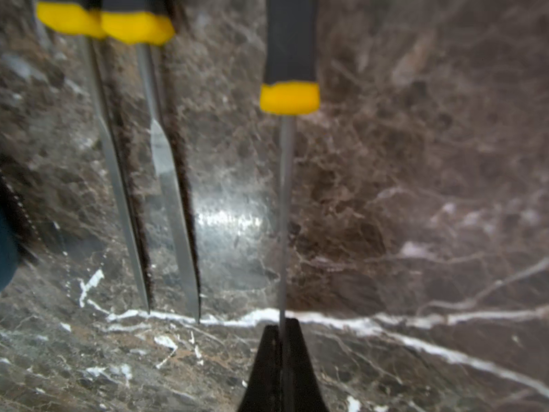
Q: Identify the one closer to the camera: the spot at 112,234 or the spot at 428,166. Return JSON.
A: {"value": "spot at 428,166"}
Q: The spot at 120,395 — depth in mm? Return JSON.
A: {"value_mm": 173}
Q: Say the depth of the spot at 308,201. In mm, please. Return JSON.
A: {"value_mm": 82}
Q: I want to know how far the spot at 28,349 is from the camera. In mm, please. Return JSON.
A: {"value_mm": 171}
Q: What's the length of the vector from the spot at 545,319 to the spot at 308,201 in mm? Return JSON.
A: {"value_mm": 95}
Q: Say which is nearer to the lens: the spot at 183,321 or the spot at 545,319. Return JSON.
A: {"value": "spot at 545,319"}
